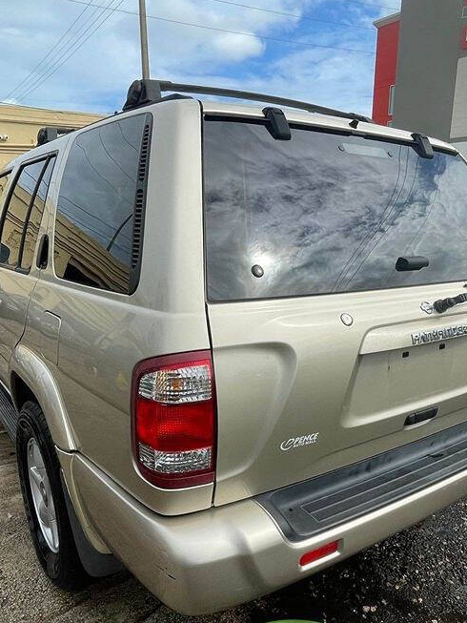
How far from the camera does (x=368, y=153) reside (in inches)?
85.4

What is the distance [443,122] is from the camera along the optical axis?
2318 cm

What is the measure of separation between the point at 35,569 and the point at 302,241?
80.8 inches

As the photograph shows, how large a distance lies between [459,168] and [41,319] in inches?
80.3

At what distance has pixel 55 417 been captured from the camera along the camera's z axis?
2003 millimetres

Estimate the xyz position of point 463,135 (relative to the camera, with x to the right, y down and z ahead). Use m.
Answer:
(9.49, -7.15, 22.55)

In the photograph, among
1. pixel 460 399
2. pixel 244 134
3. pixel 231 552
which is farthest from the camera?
pixel 460 399

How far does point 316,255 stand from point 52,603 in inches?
75.2

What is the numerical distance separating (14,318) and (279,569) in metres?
1.84

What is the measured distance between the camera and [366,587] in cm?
237

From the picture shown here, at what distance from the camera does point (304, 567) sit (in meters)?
1.57

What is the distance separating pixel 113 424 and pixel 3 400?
76.3 inches

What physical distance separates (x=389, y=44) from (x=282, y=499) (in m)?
28.8

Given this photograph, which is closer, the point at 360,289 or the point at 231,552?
the point at 231,552

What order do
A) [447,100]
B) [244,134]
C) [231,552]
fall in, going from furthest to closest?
1. [447,100]
2. [244,134]
3. [231,552]

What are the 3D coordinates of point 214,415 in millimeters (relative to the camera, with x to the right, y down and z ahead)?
(-52, 294, 1468)

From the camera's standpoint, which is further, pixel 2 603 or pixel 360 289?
pixel 2 603

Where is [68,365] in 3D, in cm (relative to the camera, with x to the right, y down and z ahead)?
(-61, 20, 193)

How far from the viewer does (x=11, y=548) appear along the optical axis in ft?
8.78

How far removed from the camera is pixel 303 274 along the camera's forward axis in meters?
1.78

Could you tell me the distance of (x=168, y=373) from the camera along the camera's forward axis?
145 cm

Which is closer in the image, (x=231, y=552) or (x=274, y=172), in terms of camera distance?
(x=231, y=552)

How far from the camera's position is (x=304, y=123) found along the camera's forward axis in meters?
1.98
